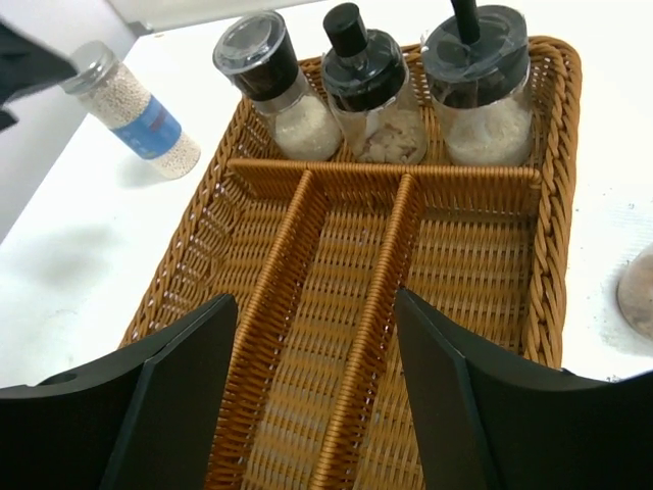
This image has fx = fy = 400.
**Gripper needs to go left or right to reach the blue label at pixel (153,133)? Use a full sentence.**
Aligning the TCP with the blue label at pixel (153,133) requires a shift to the left.

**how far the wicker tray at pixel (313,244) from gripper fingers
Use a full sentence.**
Measured at the fingertips, my distance to the wicker tray at pixel (313,244) is 7.7 inches.

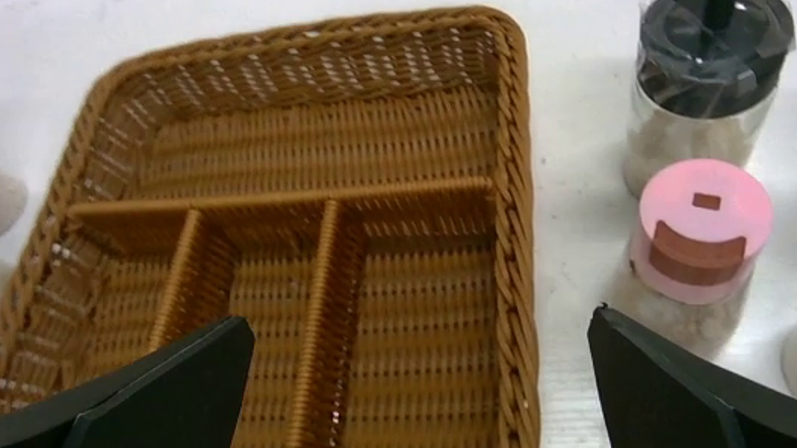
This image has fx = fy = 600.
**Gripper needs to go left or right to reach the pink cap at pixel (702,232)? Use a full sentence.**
Aligning the TCP with the pink cap at pixel (702,232) requires a shift to the right.

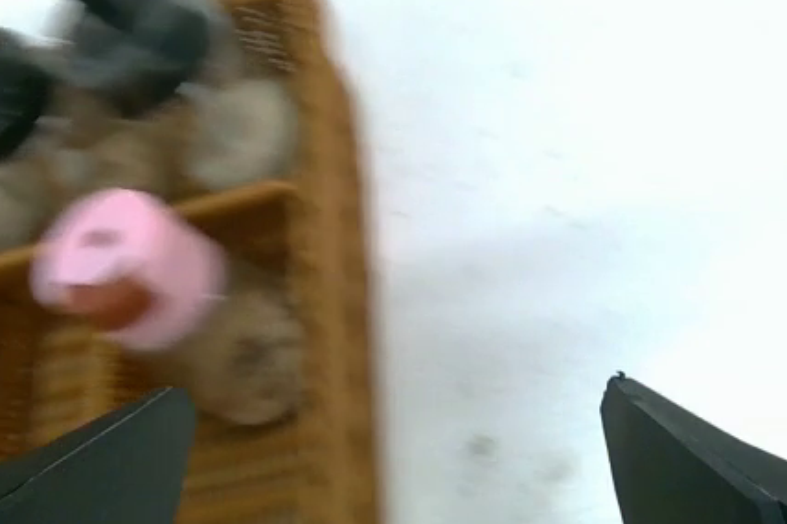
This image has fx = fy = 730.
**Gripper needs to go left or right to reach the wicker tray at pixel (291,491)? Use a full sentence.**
Aligning the TCP with the wicker tray at pixel (291,491) requires a shift to the left.

